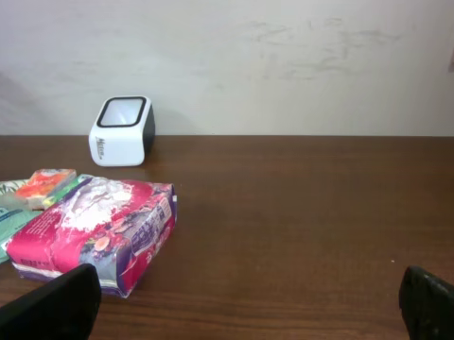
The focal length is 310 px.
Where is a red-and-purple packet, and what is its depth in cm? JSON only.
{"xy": [104, 228], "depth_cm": 29.4}
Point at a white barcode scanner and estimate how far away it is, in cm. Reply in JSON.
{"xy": [123, 130], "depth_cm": 50.3}
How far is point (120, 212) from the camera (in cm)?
31.3
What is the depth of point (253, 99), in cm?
59.9
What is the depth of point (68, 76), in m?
0.596
